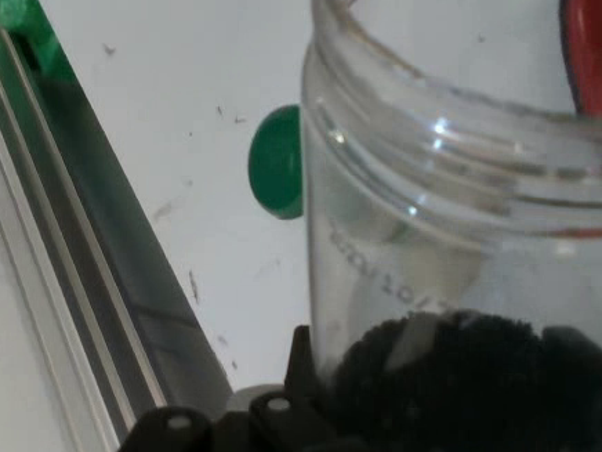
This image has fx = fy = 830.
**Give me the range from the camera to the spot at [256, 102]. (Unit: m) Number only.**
0.44

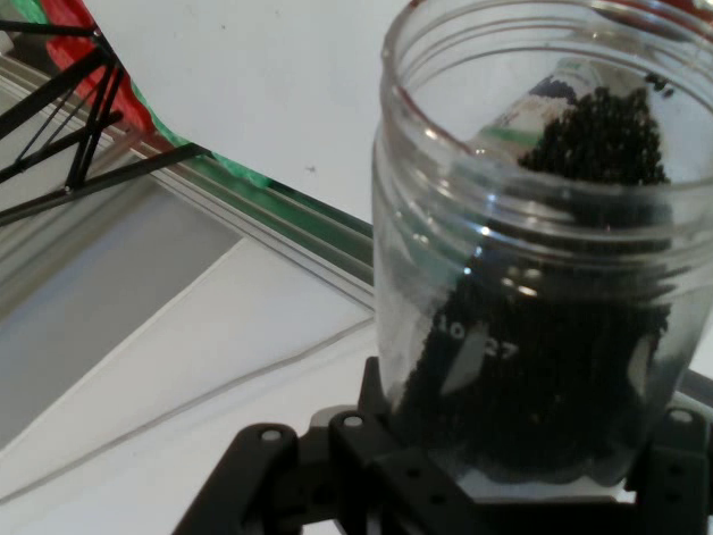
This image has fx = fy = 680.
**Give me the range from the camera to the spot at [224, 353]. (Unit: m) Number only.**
0.77

